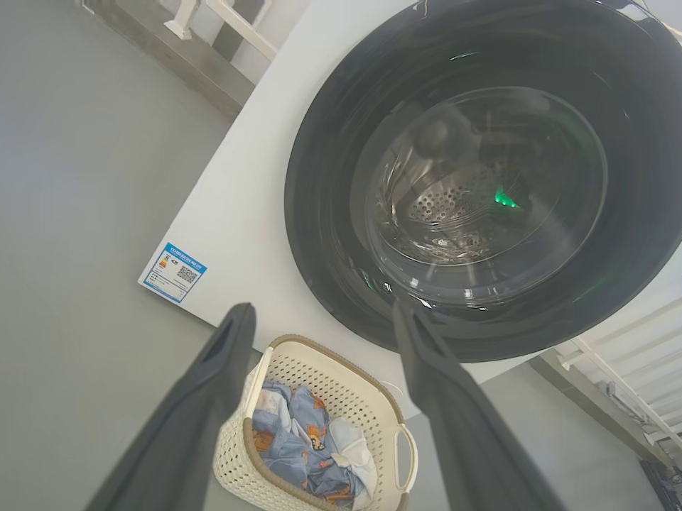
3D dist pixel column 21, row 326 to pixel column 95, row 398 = 0.132 metres
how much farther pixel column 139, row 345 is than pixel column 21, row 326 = 0.089 metres
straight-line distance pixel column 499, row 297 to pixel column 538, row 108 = 0.262 metres
